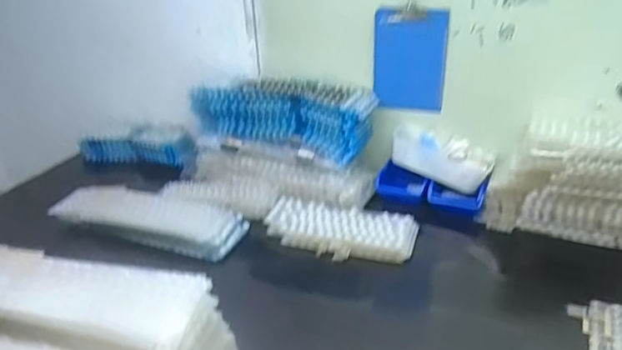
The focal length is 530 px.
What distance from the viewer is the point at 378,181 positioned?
49.32 inches

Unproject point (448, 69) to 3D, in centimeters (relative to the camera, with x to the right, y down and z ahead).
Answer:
(29.8, -22.8, 114.2)

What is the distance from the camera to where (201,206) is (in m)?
1.233

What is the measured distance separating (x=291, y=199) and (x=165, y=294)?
523 mm

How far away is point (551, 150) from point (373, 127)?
0.396 metres

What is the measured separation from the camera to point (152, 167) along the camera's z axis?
155.5cm

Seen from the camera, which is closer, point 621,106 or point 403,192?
point 621,106

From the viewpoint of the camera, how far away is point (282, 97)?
1.234 m

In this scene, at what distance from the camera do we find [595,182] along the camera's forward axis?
1.004 m

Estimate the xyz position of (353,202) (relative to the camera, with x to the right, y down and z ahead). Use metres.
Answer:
(0.098, 0.064, 1.206)

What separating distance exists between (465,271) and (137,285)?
787mm

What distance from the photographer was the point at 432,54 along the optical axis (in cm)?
117.5

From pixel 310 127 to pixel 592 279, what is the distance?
0.699 meters

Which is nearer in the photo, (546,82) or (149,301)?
(149,301)

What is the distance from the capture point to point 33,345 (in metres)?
0.747

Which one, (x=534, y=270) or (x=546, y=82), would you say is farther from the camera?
(x=534, y=270)

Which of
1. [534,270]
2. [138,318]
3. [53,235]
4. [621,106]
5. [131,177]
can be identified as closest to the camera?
[138,318]

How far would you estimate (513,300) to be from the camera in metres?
1.207

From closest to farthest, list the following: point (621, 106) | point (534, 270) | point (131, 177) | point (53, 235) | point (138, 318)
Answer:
point (138, 318) → point (621, 106) → point (534, 270) → point (53, 235) → point (131, 177)

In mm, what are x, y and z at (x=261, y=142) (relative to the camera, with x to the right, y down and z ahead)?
(-122, -79, 1297)

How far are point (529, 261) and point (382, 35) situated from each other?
597mm

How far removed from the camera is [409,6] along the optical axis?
1.110 meters

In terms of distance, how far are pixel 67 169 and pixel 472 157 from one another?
4.429 ft
